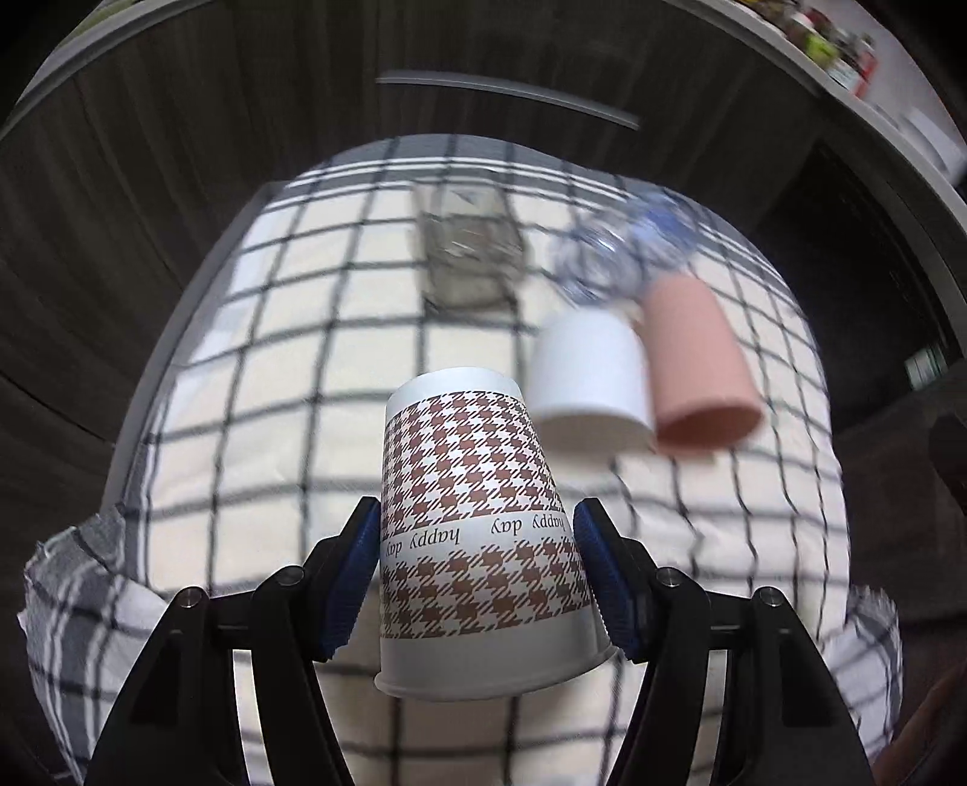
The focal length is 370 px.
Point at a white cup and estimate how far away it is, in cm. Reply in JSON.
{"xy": [589, 402], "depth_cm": 15.1}
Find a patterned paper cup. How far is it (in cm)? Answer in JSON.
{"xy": [488, 609], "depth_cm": 7.4}
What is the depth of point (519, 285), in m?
0.25
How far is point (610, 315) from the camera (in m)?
0.18
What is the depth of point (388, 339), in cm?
22.3
